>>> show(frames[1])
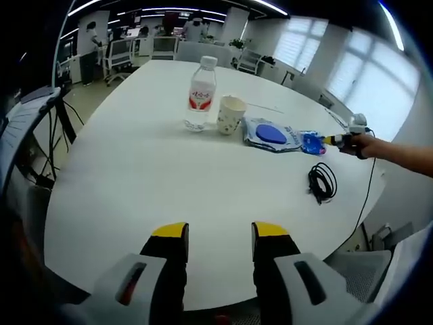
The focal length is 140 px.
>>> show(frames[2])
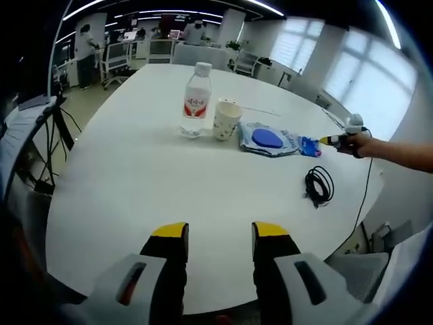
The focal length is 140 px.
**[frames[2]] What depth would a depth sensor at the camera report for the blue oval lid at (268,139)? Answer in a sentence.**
The photo places the blue oval lid at (268,139) at a depth of 40.4 cm.

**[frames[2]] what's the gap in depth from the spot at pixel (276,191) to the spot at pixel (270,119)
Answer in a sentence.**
Depth-wise, the spot at pixel (270,119) exceeds the spot at pixel (276,191) by 22.9 cm.

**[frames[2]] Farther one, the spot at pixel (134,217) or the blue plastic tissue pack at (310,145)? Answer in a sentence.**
Comparing how far the spot at pixel (134,217) and the blue plastic tissue pack at (310,145) are from the camera, the farther is the blue plastic tissue pack at (310,145).

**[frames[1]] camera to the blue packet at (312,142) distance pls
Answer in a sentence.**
The distance between the lens and the blue packet at (312,142) is 42.9 cm.

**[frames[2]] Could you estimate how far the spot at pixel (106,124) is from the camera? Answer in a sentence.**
The camera sees the spot at pixel (106,124) at a depth of 29.7 cm.

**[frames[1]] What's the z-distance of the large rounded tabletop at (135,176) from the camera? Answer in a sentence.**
Looking through the camera, the large rounded tabletop at (135,176) is about 22.2 cm away.

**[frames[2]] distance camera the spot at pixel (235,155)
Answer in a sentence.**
From where the picture was taken, the spot at pixel (235,155) is about 33.9 cm away.

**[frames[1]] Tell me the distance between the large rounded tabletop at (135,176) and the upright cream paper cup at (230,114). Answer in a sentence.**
Measured point to point, the large rounded tabletop at (135,176) and the upright cream paper cup at (230,114) are 23.2 cm apart.

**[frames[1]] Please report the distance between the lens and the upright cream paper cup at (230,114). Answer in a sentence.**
Measured from the camera, the upright cream paper cup at (230,114) is 30.5 cm away.

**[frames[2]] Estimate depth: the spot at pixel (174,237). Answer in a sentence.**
The camera's distance to the spot at pixel (174,237) comes out to 8.2 cm.

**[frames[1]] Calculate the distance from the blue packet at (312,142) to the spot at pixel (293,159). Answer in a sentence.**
A string stretched from the blue packet at (312,142) to the spot at pixel (293,159) would measure 14.8 cm.

